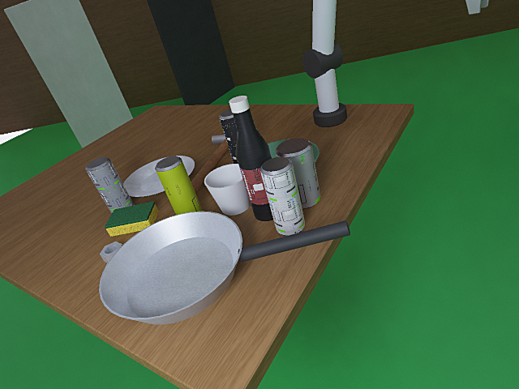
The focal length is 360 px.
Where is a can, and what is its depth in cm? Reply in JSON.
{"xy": [178, 185], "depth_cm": 67.6}
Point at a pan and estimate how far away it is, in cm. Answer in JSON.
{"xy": [187, 265], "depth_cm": 61.9}
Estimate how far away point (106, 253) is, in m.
0.69
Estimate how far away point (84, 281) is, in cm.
65.5
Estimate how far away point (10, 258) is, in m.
0.78
